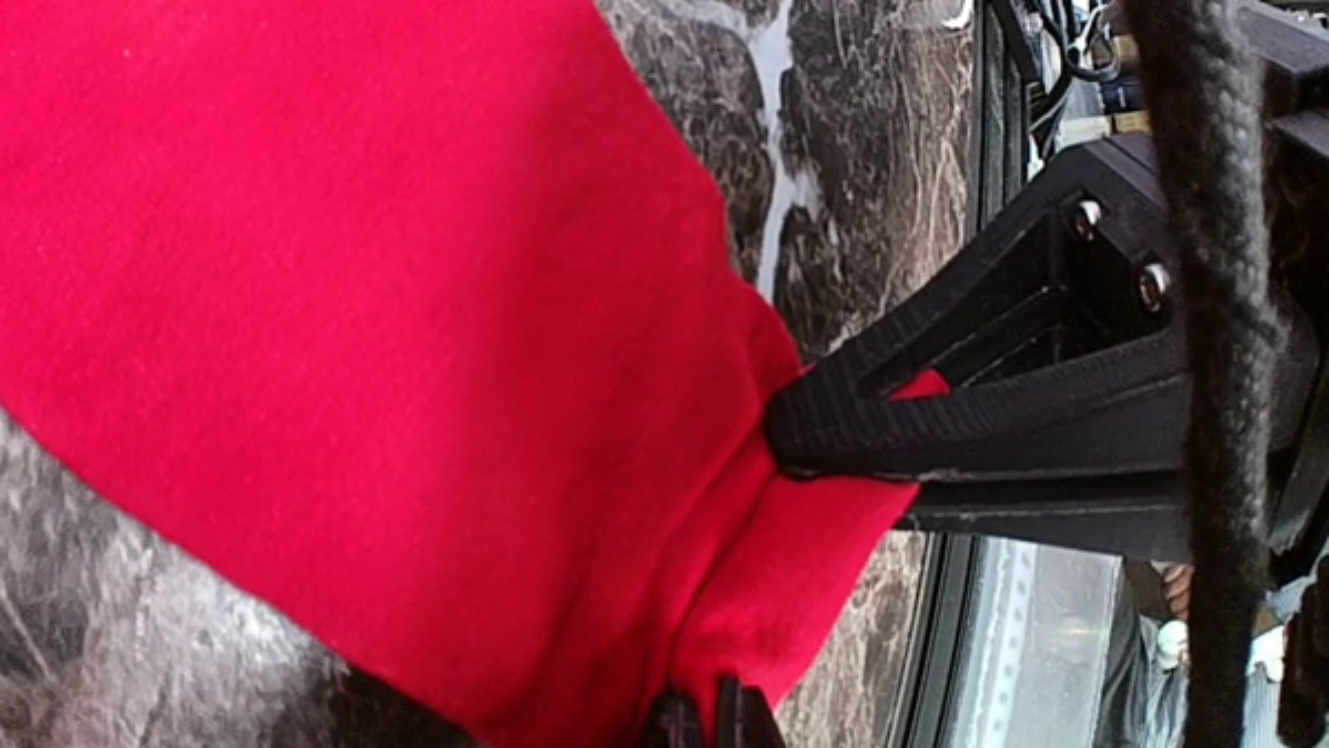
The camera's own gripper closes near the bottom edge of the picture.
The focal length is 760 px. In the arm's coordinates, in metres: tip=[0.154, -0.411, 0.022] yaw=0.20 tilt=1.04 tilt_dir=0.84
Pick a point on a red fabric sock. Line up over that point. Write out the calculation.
Red fabric sock: at (378, 307)
Spot straight below the gripper: (707, 713)
Error right in the picture ≈ -0.042 m
Error up in the picture ≈ 0.050 m
Picture right, in the arm's axes = (cos(yaw), sin(yaw)) = (cos(0.20), sin(0.20)) = (0.980, 0.199)
Picture up, in the arm's axes = (-sin(yaw), cos(yaw)) = (-0.199, 0.980)
Move = error right × picture right + error up × picture up = -0.042 × (0.980, 0.199) + 0.050 × (-0.199, 0.980) = (-0.051, 0.041) m
Target = tip + move = (0.154, -0.411) + (-0.051, 0.041) = (0.103, -0.370) m
Distance to move = √((-0.051)² + 0.041²) = 0.065 m
Lined up already (within 0.02 m)? 0.065 ≥ 0.02, so no
